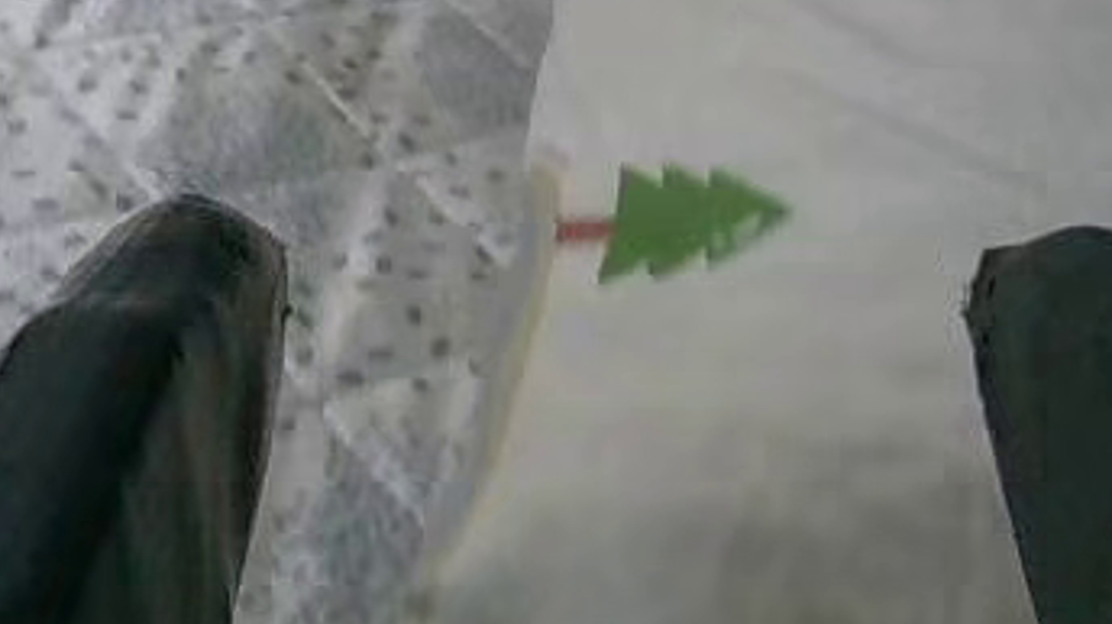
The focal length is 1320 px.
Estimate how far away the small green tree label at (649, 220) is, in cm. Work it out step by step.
Real size ≈ 6.0 cm
Endpoints: (556, 231), (787, 204)
Size in the image = √((787 − 556)² + (231 − 204)²) = 233 px
Distance from the camera = focal length × real size ÷ size in the image = 1320 × 6.0 ÷ 233 = 34.0 cm
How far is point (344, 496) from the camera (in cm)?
37.5
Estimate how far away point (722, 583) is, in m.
0.277
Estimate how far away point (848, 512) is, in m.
0.271
